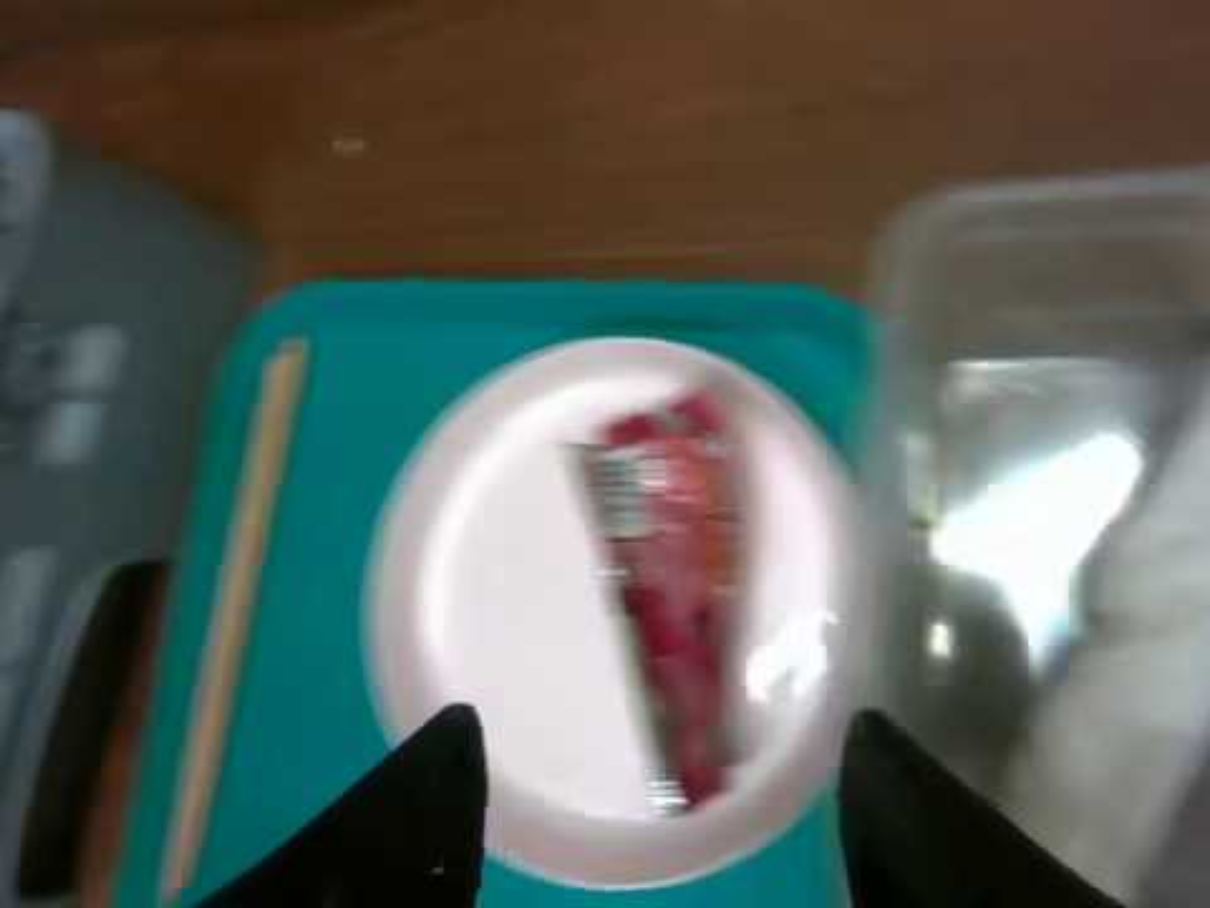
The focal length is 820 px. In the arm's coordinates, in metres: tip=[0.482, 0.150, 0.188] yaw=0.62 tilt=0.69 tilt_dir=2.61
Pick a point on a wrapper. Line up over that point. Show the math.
Wrapper: pixel (679, 593)
Going straight down, the gripper lands at: (842, 662)
Gap right in the picture ≈ -0.051 m
Gap up in the picture ≈ 0.022 m
Picture right, in the arm's axes = (cos(yaw), sin(yaw)) = (cos(0.62), sin(0.62)) = (0.814, 0.581)
Picture up, in the arm's axes = (-sin(yaw), cos(yaw)) = (-0.581, 0.814)
Move = gap right × picture right + gap up × picture up = -0.051 × (0.814, 0.581) + 0.022 × (-0.581, 0.814) = (-0.054, -0.012) m
Target = tip + move = (0.482, 0.150) + (-0.054, -0.012) = (0.428, 0.138) m
Length of the move = √((-0.054)² + (-0.012)²) = 0.055 m
Already lined up (within 0.02 m)? 0.055 ≥ 0.02, so no
